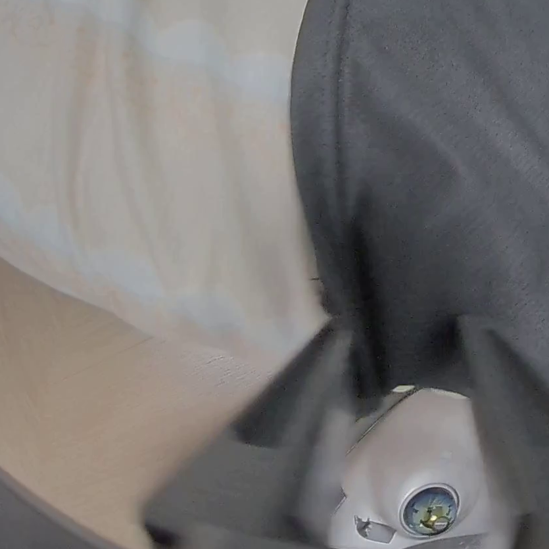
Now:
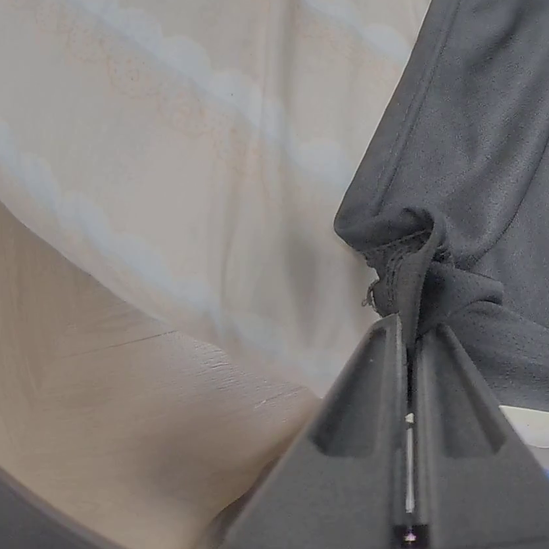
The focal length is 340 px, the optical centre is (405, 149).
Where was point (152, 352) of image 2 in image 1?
[142, 360]
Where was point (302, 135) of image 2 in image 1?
[159, 21]
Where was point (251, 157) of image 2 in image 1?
[99, 54]
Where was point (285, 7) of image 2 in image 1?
out of view
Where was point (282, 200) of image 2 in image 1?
[132, 95]
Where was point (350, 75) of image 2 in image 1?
out of view
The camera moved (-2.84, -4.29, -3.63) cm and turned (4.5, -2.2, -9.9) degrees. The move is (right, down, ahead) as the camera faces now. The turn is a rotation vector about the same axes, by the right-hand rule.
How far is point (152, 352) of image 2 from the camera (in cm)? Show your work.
Match in image 1: (142, 360)
Lens distortion: too large to triangulate
Depth by eye ~ 38.1 cm
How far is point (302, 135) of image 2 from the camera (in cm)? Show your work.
Match in image 1: (159, 21)
Lens distortion: too large to triangulate
Depth by eye ~ 13.8 cm
